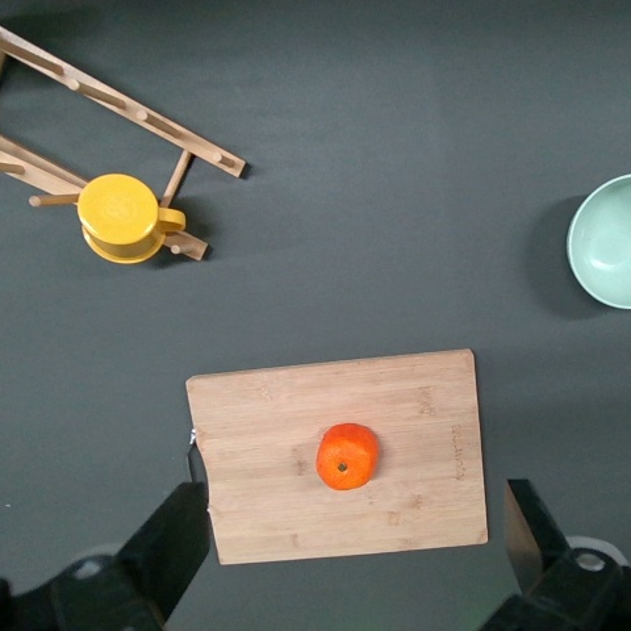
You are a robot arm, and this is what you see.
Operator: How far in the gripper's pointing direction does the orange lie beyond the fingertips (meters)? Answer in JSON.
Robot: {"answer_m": 0.365}
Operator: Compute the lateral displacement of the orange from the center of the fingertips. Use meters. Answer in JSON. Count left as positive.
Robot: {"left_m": 0.035}
